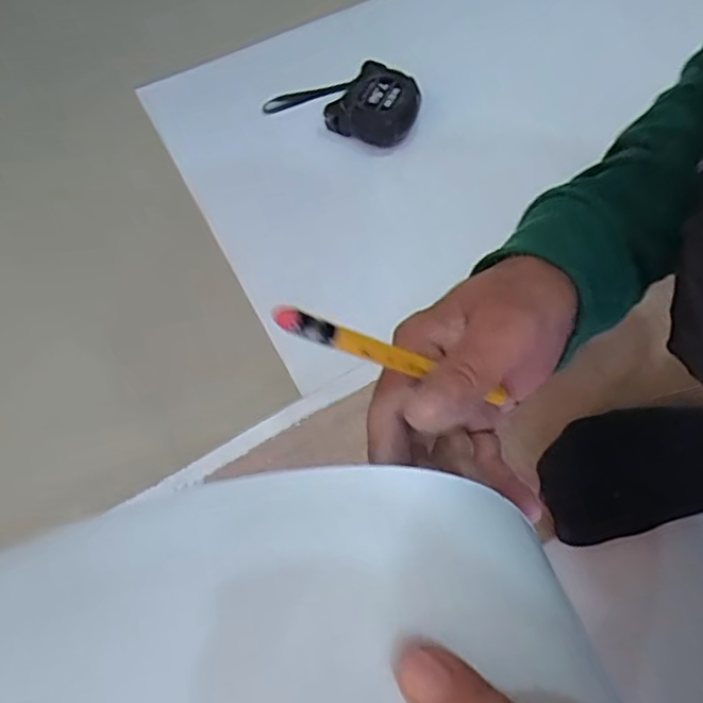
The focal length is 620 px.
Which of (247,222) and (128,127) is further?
(128,127)

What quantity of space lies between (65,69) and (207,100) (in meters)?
0.30

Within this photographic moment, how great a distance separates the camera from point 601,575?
0.49 meters

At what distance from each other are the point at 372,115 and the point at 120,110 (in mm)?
531

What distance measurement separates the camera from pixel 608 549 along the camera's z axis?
49.1cm

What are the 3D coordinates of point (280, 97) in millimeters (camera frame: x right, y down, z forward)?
(-79, -280, 683)

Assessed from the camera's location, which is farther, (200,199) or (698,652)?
(200,199)

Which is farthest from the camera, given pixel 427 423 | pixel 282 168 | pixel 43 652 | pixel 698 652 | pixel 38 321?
pixel 38 321

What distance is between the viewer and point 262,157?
67.9 centimetres

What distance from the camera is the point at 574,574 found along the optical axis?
1.606 ft

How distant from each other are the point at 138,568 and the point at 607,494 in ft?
1.25

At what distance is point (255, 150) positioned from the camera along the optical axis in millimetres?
679

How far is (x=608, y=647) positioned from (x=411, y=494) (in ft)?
1.11

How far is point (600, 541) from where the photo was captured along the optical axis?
1.604 feet

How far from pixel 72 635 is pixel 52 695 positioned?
18mm

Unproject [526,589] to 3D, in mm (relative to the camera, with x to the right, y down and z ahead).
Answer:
(67, 92, 242)

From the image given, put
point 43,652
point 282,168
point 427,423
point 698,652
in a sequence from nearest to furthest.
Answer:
point 43,652
point 427,423
point 698,652
point 282,168

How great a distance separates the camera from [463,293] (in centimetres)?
28.5

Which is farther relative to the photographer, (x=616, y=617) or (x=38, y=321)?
(x=38, y=321)

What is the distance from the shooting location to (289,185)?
68.9 centimetres

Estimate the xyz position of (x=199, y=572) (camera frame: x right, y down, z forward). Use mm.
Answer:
(-52, 76, 210)

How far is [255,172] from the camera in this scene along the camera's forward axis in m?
0.68

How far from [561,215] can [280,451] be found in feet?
1.02
